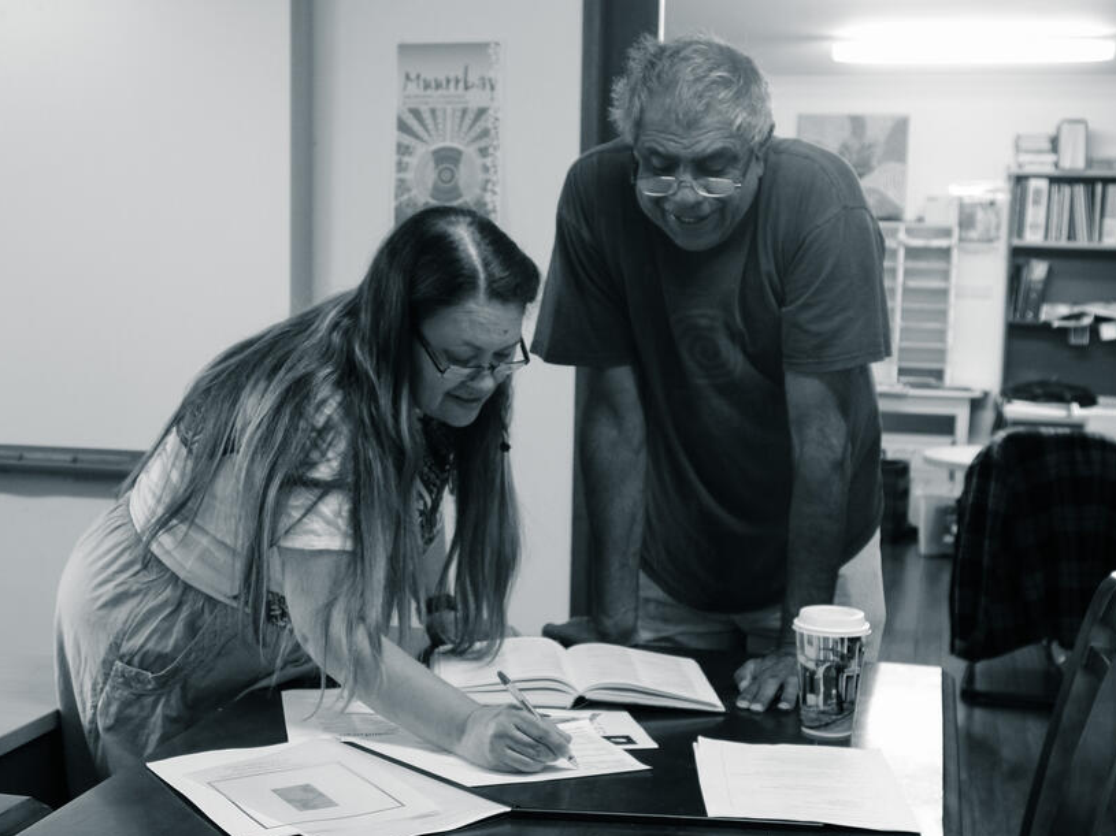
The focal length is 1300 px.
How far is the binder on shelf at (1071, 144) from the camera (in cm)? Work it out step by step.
Edge pixels: (1072, 118), (1070, 170)
Physical size: about 28.0 cm
Apparent size = sqrt((1072 - 1070)^2 + (170 - 118)^2) = 52 px
Depth = focal length * physical size / apparent size = 1300 * 28.0 / 52 = 700.0 cm
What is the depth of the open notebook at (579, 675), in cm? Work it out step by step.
Edge pixels: (430, 660), (714, 690)
Physical size: about 34.3 cm
Apparent size = sqrt((714 - 430)^2 + (690 - 660)^2) = 286 px
Depth = focal length * physical size / apparent size = 1300 * 34.3 / 286 = 155.9 cm
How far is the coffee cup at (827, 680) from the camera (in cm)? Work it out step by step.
Edge pixels: (835, 604), (817, 737)
Physical size: about 14.9 cm
Apparent size = sqrt((835 - 817)^2 + (737 - 604)^2) = 134 px
Depth = focal length * physical size / apparent size = 1300 * 14.9 / 134 = 144.6 cm
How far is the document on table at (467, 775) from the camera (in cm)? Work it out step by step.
Edge pixels: (342, 740), (647, 767)
Physical size: about 31.2 cm
Apparent size = sqrt((647 - 342)^2 + (767 - 740)^2) = 306 px
Depth = focal length * physical size / apparent size = 1300 * 31.2 / 306 = 132.5 cm
